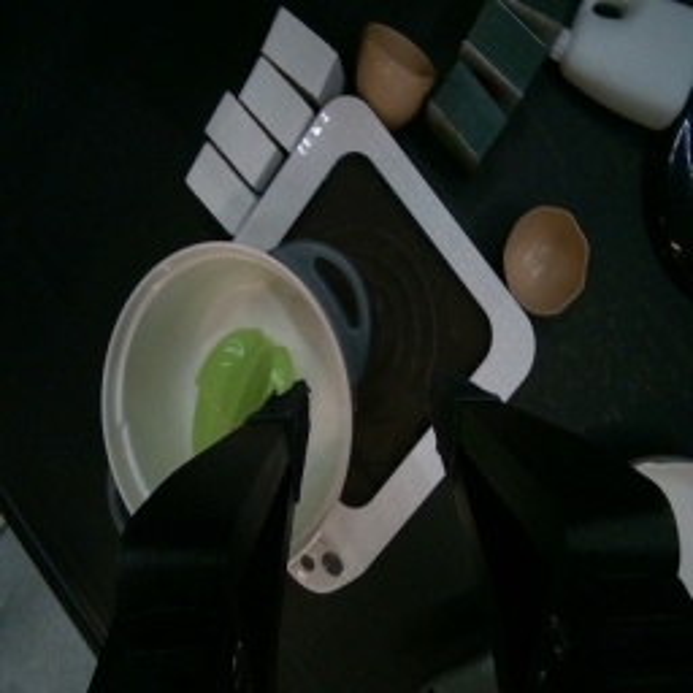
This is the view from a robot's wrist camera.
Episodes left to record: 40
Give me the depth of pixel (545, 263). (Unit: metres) 0.241
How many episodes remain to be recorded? There are 40 episodes left to record.
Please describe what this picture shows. The picture shows a dark gripper above a white pot holding a bright green object, with the pot resting partly over a white-framed cooking plate on a dark surface, surrounded by white blocks, brown cups and other items.
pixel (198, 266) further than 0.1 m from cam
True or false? true
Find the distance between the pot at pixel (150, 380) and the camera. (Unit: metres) 0.209
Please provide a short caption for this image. Gripper above a pot and cooking plate
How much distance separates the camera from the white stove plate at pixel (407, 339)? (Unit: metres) 0.240
